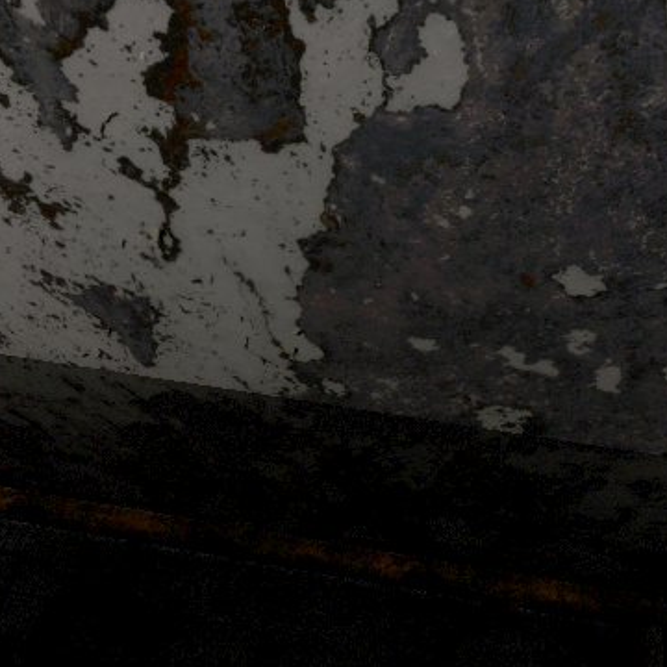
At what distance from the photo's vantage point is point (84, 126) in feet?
13.7

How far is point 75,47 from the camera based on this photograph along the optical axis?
372 centimetres

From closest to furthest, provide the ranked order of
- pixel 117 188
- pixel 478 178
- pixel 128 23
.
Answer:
pixel 128 23 → pixel 478 178 → pixel 117 188

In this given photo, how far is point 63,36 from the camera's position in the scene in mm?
3680

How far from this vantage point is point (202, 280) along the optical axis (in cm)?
528

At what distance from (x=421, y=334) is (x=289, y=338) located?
1286 millimetres

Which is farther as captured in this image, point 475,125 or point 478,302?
point 478,302

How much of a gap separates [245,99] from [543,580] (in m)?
3.15

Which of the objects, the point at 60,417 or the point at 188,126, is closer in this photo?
the point at 188,126

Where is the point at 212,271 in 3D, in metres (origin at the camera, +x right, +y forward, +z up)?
(-1.00, 5.15, 0.49)

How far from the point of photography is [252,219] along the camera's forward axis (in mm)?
4547

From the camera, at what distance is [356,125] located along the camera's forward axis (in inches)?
146

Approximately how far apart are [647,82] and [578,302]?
1.77 m

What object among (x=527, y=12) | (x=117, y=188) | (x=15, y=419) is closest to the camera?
(x=527, y=12)

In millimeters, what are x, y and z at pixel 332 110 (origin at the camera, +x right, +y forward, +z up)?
(9, 3675, 1281)

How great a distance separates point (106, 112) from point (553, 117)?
8.97 ft

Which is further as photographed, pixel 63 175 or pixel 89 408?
pixel 89 408

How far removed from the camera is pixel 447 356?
5464mm

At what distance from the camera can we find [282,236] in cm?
462

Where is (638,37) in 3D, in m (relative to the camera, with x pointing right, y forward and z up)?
(1.48, 2.99, 1.41)

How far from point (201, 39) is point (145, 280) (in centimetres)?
244

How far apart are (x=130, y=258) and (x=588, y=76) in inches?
146

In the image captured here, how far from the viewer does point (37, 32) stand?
3698 millimetres
